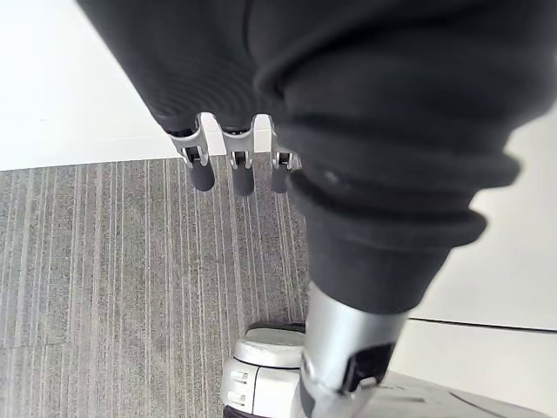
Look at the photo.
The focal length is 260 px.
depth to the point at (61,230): 56.3 centimetres.
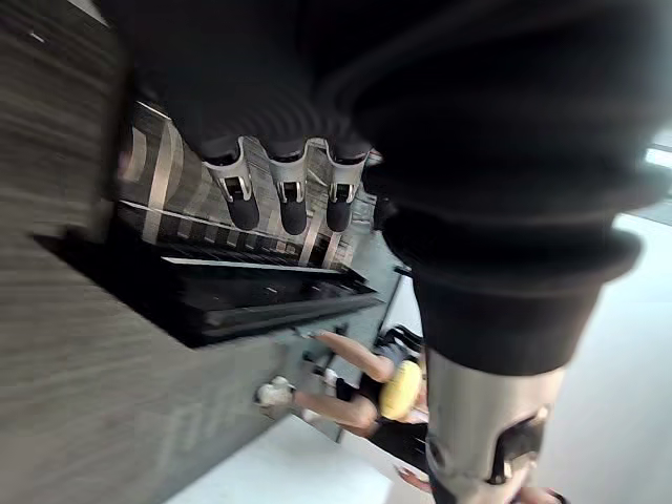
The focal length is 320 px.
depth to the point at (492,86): 4.6 centimetres.
